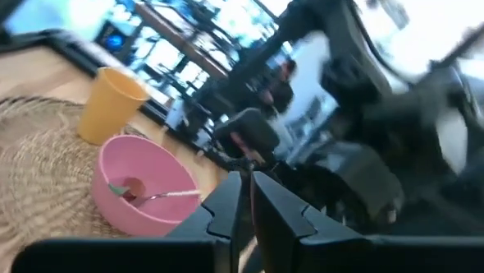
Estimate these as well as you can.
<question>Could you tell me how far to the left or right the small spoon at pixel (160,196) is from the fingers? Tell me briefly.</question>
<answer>107 millimetres to the left or so.</answer>
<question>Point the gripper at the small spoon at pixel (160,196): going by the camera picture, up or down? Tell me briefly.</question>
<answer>Go down.</answer>
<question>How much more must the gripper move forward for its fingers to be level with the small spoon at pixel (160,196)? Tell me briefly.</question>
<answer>Something like 253 millimetres.</answer>
